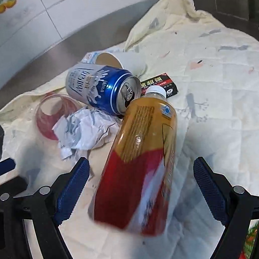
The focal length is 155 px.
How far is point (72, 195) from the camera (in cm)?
7.9
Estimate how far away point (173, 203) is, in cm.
14.9
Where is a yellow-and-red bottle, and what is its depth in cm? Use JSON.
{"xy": [140, 161], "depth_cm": 12.4}
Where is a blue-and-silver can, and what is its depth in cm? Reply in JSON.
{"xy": [100, 88], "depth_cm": 18.4}
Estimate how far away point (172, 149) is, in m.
0.146
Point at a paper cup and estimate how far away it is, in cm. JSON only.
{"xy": [120, 61], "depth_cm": 23.2}
